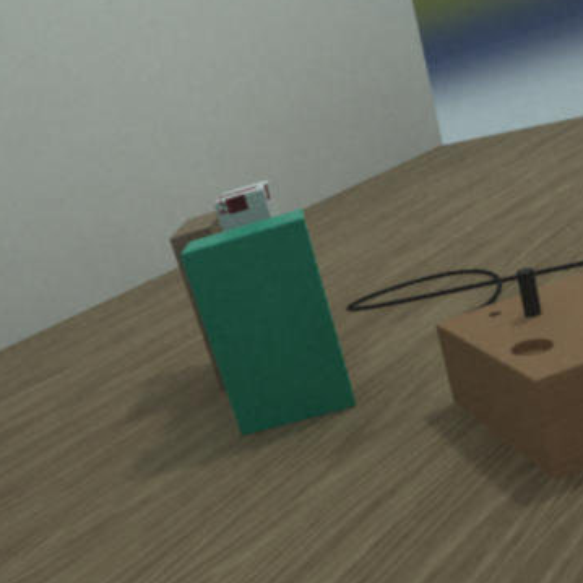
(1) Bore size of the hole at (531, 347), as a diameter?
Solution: 1.7 cm.
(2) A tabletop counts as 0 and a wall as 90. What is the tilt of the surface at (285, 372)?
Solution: 90 deg.
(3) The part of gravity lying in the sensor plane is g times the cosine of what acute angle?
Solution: 14 deg.
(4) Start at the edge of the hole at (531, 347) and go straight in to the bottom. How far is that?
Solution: 0.5 cm.
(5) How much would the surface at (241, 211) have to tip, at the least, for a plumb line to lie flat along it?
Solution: 0 deg.
